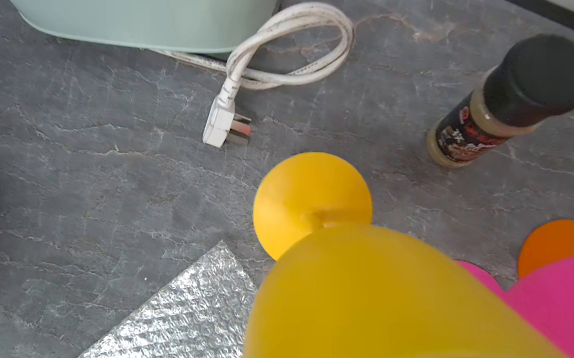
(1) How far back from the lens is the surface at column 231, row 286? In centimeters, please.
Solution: Approximately 26.3 centimeters.
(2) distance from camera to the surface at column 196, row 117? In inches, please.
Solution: I'd say 11.5 inches.
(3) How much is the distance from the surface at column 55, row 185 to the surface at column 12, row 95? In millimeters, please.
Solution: I get 92 millimeters.
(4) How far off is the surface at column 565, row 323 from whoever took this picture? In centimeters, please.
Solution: Looks like 12.9 centimeters.
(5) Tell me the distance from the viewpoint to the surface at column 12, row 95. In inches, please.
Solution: 11.3 inches, roughly.
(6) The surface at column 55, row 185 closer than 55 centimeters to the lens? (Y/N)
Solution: Y
